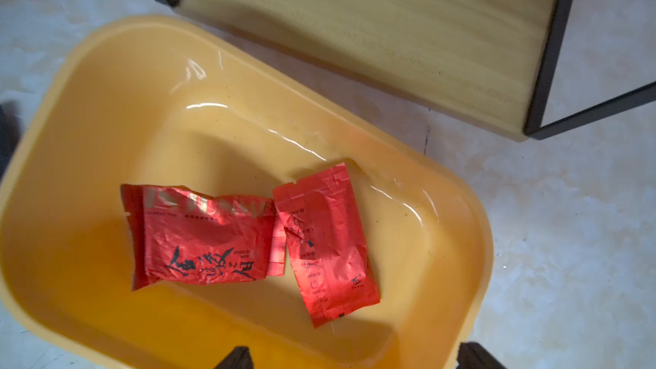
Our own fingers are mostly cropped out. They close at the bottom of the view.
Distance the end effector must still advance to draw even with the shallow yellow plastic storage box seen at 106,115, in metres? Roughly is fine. 0.10m
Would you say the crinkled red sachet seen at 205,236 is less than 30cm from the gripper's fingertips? yes
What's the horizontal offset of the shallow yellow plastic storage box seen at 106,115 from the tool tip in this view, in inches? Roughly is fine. 6in to the left
